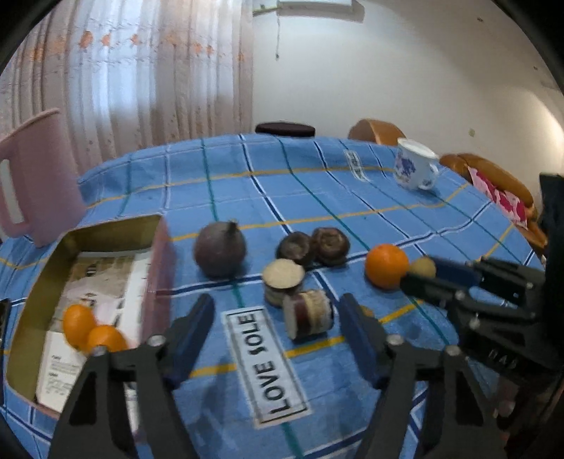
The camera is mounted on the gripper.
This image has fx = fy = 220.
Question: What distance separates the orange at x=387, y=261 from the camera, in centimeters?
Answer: The orange at x=387, y=261 sits about 17.9 centimeters away.

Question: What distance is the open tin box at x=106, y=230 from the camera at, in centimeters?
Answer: That's 18.4 centimeters.

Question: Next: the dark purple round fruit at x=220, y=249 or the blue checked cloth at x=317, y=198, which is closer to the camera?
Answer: The dark purple round fruit is the nearer one.

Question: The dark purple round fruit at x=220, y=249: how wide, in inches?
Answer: My estimate is 1.9 inches.

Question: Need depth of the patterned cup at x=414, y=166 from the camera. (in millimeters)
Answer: About 372 millimeters from the camera.

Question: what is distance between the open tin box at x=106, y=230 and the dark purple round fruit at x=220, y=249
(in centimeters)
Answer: It's about 14.3 centimeters.

